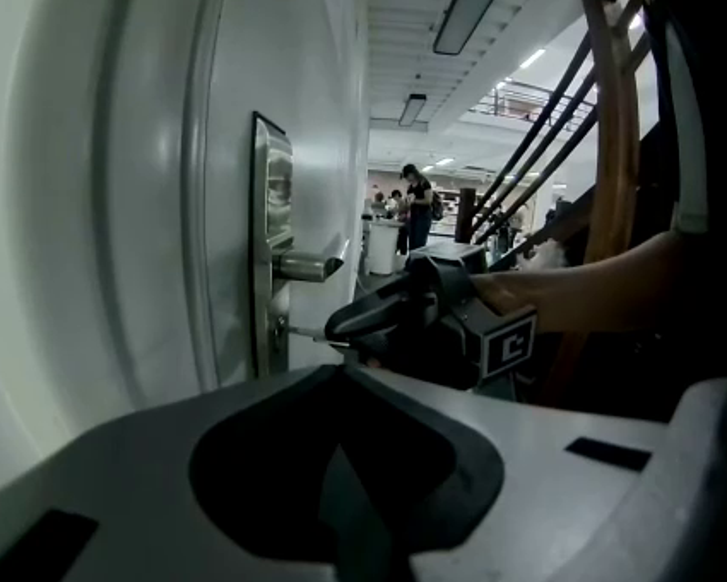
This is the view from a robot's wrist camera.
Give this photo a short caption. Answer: Gloved hand at a door lock
The point at (354, 324) — depth in centimeters? Answer: 24.2 cm
Distance of the lock plate near (272, 233) from the lens in centimeters? Answer: 20.3 cm
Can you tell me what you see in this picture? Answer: I see a hand in dark gear holding something at the lock under a metal door handle, with people and a staircase-like railing in the background.
Tell me if the point at (319, 223) is nearer to the camera than 30 cm. Answer: No
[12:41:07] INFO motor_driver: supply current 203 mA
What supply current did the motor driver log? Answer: The motor driver logged a supply current of 203 mA.
Is the point at (305, 190) less than 10 cm from the camera? Answer: No
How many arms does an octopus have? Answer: Eight arms
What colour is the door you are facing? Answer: The door is white.
